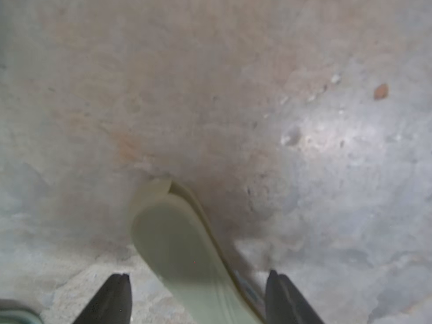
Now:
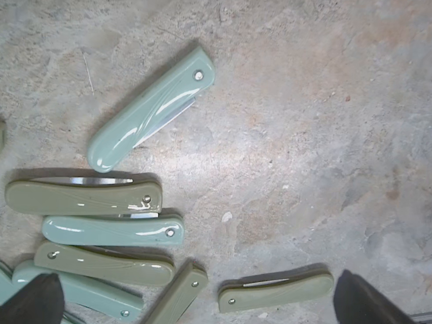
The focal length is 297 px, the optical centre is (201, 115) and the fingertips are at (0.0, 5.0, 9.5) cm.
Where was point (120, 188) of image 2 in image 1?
out of view
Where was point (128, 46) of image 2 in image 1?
out of view
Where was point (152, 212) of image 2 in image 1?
out of view
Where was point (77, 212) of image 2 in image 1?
out of view
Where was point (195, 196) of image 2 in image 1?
[49, 284]
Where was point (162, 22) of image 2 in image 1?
out of view
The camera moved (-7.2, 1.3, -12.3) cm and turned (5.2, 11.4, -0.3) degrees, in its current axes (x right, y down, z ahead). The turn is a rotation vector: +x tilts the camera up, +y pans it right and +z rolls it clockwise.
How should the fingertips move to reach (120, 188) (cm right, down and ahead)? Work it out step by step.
Same point in image 1: out of view, so can't triangulate
Depth by eye ≈ 19.3 cm
Right of the camera ≈ -5.3 cm
Down from the camera ≈ 4.4 cm
Offset = (right, down, depth) - fingertips = (-5.3, 4.4, 19.3) - (0.0, 5.0, 9.5) = (-5.3, -0.6, 9.8) cm
Between the fingers? no
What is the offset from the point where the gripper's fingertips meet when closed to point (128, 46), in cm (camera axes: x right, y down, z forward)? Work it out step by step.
Same point in image 1: out of view, so can't triangulate
Depth by eye ≈ 17.3 cm
Right of the camera ≈ -4.2 cm
Down from the camera ≈ -3.8 cm
Offset = (right, down, depth) - fingertips = (-4.2, -3.8, 17.3) - (0.0, 5.0, 9.5) = (-4.2, -8.8, 7.8) cm
Between the fingers? no
